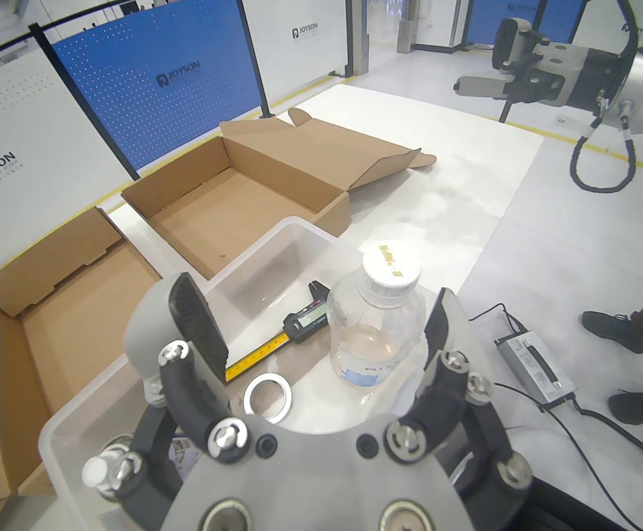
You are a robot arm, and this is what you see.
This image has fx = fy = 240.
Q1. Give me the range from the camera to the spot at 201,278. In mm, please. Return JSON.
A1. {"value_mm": 352}

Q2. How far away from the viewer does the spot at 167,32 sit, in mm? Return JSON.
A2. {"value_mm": 1609}

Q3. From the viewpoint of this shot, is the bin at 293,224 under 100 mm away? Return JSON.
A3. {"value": false}

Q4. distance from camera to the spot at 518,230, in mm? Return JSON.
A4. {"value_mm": 1288}

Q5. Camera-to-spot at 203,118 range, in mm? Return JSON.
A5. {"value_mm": 2155}

